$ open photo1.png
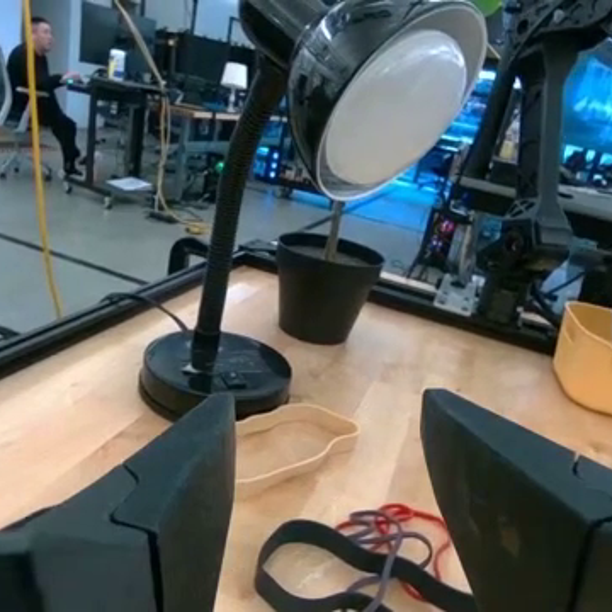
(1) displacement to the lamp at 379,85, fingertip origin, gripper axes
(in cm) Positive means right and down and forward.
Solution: (4.4, -6.8, 21.5)
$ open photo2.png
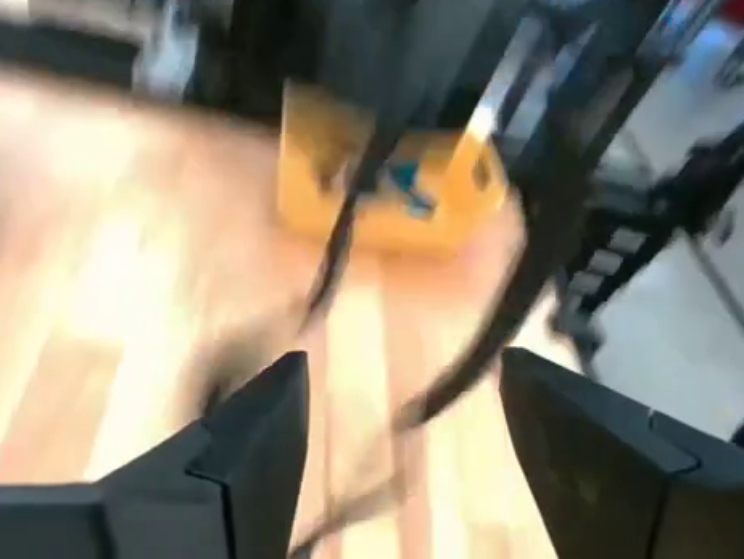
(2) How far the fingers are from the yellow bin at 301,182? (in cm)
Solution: 33.2
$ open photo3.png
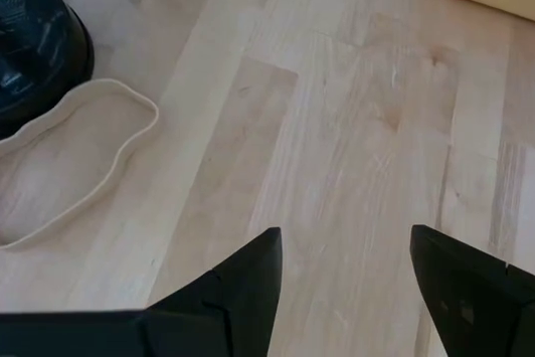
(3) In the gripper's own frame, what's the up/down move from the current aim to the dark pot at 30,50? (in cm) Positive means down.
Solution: -6.2
